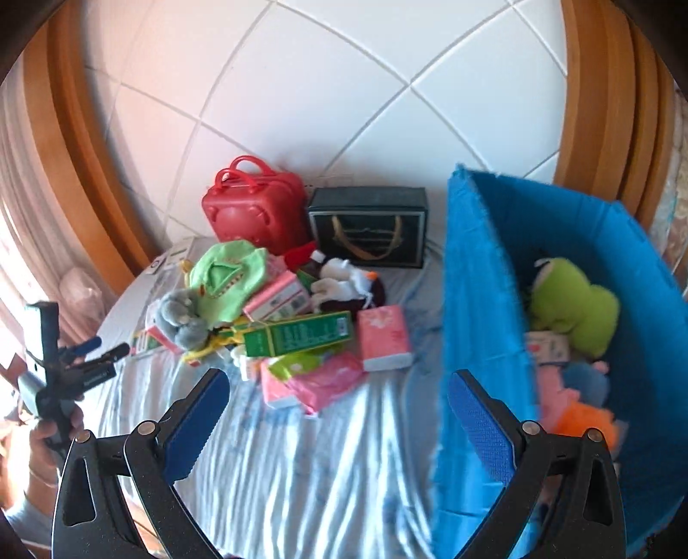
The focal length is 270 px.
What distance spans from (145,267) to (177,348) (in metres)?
0.599

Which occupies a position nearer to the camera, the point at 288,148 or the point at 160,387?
the point at 160,387

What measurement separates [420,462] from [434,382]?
14.8cm

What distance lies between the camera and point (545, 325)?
1.195ft

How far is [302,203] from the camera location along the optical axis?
2.006 ft

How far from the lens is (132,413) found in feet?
1.453

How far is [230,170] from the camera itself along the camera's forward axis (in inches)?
20.89

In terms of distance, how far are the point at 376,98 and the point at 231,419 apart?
2.493 feet

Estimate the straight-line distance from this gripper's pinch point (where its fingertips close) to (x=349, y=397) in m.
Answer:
0.338

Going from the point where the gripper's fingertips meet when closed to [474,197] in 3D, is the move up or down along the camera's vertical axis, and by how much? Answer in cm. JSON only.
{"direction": "up", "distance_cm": 15.7}

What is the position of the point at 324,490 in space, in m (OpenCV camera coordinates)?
(-0.024, 0.308, 0.330)

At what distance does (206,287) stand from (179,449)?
485 mm

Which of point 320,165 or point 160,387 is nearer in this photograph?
point 160,387

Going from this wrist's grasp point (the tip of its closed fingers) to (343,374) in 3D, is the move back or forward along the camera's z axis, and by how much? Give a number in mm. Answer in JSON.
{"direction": "forward", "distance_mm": 308}

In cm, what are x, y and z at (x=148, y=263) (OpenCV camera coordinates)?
(-76.4, -11.9, 86.1)

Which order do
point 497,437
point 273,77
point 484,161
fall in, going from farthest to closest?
point 484,161 → point 273,77 → point 497,437

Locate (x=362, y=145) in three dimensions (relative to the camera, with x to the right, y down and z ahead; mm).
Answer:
(59, -378, 602)

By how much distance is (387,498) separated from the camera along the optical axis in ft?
1.021

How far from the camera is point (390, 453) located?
1.186ft

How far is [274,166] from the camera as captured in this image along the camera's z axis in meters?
0.666

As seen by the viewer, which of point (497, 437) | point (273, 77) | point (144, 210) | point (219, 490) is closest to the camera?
point (497, 437)

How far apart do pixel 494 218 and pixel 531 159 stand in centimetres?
35.6

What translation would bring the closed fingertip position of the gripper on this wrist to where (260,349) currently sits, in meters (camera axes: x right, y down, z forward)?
(-0.119, 0.048, 0.251)

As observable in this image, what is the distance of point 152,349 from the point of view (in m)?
0.547

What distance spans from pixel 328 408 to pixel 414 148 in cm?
62.8

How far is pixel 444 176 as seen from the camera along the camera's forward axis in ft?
2.055
